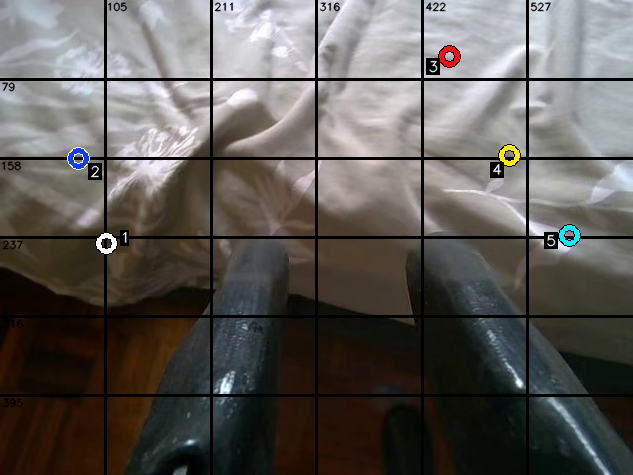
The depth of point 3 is 0.320 m.
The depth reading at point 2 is 0.317 m.
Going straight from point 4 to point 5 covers 0.070 m.
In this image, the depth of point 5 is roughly 0.277 m.
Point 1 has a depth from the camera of 0.332 m.
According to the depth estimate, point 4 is 0.291 m from the camera.
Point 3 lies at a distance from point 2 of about 0.309 m.
